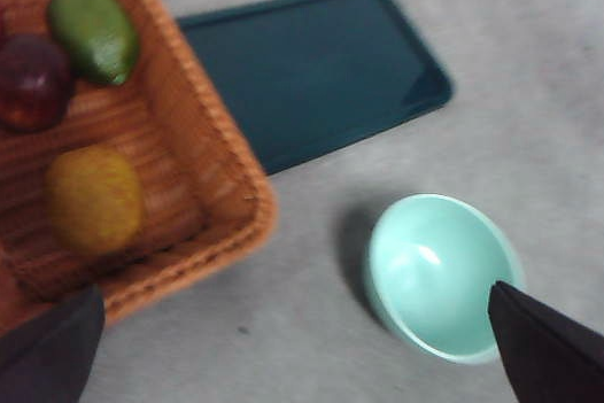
In which lateral direction, left or right, does the teal-green bowl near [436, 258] sit relative to the gripper?
Answer: right
whats the distance to the dark purple fruit from the gripper fingers
A rough figure will do.
Answer: roughly 29cm
